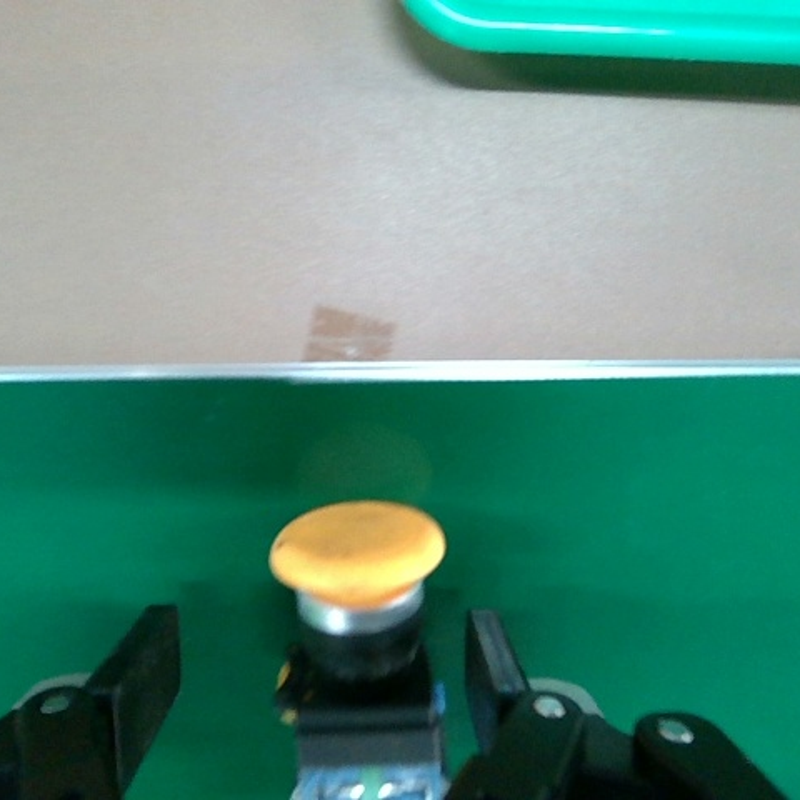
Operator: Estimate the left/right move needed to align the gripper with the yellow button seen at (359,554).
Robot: Right: 0.8 centimeters
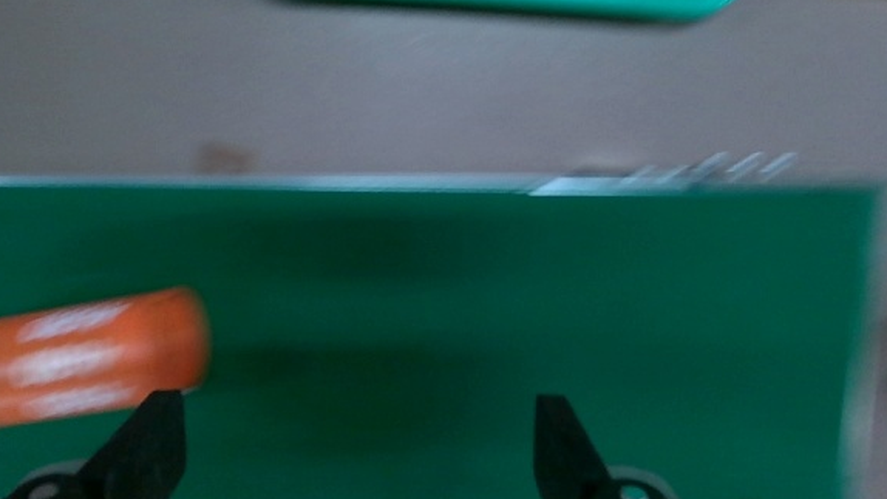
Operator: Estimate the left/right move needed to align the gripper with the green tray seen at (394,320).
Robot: Right: 0.8 centimeters
